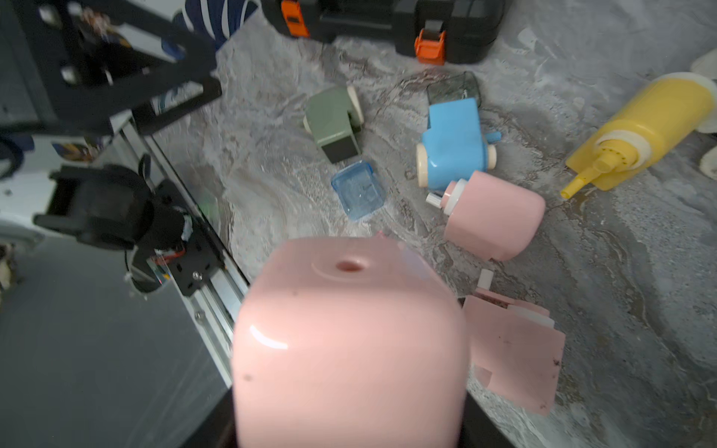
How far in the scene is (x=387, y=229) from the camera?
1.040ft

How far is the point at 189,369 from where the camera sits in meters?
0.331

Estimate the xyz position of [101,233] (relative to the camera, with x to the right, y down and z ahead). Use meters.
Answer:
(-0.268, 0.015, 0.273)

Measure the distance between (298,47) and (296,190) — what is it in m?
0.264

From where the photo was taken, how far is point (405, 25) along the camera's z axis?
0.333m

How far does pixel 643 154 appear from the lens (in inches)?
7.98

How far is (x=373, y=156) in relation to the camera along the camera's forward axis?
0.353 metres

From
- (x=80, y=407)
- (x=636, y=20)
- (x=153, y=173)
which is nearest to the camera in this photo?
(x=636, y=20)

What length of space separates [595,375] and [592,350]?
20 millimetres

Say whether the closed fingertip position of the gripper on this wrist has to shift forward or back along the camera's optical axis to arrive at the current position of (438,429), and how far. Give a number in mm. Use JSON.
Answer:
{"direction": "back", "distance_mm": 42}

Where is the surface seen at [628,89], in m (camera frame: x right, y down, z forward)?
(0.327, -0.140, 0.291)

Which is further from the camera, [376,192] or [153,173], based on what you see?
[153,173]

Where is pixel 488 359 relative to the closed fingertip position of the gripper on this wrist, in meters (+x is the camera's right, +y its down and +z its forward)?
(0.116, 0.058, 0.113)

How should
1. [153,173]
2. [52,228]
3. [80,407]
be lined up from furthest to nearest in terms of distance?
1. [153,173]
2. [80,407]
3. [52,228]

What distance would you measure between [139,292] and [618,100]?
0.685m

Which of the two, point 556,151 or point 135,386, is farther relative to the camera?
point 135,386

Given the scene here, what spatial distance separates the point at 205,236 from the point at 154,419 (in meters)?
0.228

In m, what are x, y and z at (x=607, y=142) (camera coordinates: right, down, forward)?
(0.225, -0.062, 0.217)

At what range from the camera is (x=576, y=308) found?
24.6 cm

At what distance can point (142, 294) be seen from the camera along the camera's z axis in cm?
38.4

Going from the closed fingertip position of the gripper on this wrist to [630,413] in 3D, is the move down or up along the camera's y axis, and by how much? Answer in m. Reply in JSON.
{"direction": "down", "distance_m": 0.106}

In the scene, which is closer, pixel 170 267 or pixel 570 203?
pixel 570 203

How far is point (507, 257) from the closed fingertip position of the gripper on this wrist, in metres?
0.196

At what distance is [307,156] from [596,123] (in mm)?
362

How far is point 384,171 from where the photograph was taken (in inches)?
13.45

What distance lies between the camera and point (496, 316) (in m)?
0.216

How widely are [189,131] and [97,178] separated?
22.5 cm
